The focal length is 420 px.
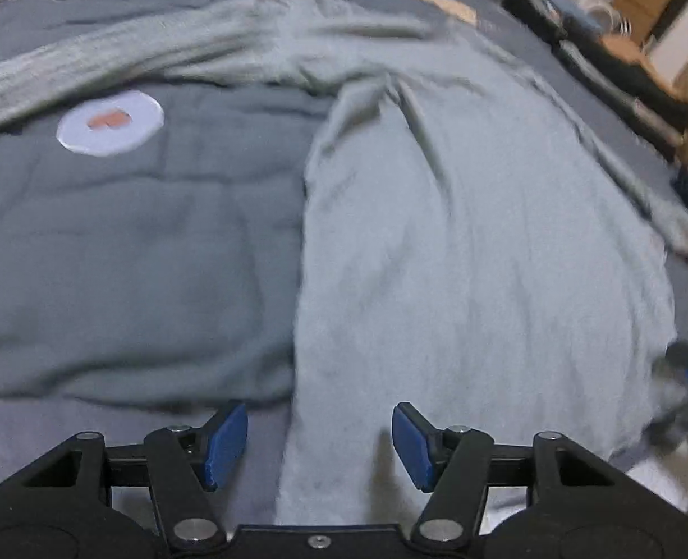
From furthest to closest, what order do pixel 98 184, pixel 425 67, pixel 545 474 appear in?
pixel 425 67, pixel 98 184, pixel 545 474

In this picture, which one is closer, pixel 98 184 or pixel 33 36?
pixel 98 184

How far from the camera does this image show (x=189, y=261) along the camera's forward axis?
183mm

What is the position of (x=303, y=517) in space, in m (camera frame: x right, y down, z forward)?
(-0.015, 0.094, 0.147)

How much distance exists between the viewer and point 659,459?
219mm

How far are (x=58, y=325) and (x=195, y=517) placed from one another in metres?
0.129

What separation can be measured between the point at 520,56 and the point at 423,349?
78.0 cm

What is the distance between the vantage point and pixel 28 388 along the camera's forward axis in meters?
0.134

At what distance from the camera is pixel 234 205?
0.209 m

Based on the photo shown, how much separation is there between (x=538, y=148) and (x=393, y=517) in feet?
1.224

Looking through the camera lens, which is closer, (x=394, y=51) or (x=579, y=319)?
(x=579, y=319)

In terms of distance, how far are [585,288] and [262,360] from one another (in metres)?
0.234

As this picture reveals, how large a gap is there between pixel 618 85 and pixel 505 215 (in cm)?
77.4

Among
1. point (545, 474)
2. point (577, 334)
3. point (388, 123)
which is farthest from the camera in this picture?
point (388, 123)

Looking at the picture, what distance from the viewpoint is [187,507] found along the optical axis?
6.3 centimetres

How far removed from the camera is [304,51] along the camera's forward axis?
1.054ft

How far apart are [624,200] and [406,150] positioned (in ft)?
1.001

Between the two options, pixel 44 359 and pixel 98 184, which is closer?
pixel 44 359

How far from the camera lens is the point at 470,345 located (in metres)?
0.203

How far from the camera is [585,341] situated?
0.791 feet

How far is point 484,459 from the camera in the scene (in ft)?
0.283

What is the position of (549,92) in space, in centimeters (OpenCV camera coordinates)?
(30.0, -27.5, 51.8)

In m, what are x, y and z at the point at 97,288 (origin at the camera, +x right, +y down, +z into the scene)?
(-0.106, 0.002, 0.160)
